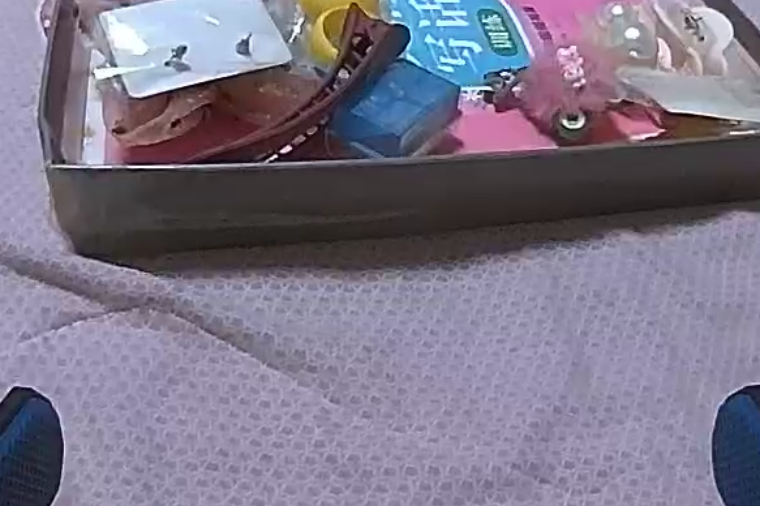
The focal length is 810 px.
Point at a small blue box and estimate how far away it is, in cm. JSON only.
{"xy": [391, 114], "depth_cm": 27.9}
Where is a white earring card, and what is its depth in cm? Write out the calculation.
Position in the image: (192, 38)
Edge pixels: (91, 60), (275, 22)
Size in pixels = √((275 − 91)² + (60 − 22)²) = 188 px
Physical size ≈ 7.0 cm
Distance = focal length × physical size / size in pixels = 810 × 7.0 / 188 = 30.2 cm
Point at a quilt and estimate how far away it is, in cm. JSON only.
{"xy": [386, 389], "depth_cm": 23.2}
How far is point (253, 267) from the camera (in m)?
0.256
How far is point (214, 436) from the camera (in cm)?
21.3
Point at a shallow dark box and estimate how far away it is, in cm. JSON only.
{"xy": [438, 202], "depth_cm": 26.3}
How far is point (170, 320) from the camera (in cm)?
23.6
